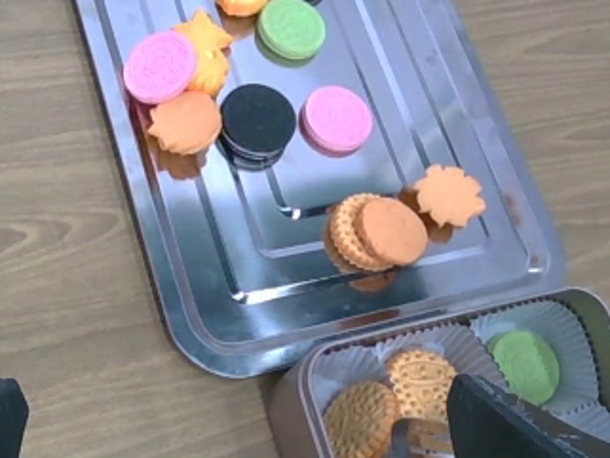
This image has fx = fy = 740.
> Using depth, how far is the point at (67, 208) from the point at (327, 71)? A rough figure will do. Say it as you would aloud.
twenty centimetres
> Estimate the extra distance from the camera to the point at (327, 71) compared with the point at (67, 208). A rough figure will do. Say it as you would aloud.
ten centimetres
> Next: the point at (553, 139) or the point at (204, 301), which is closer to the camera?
the point at (204, 301)
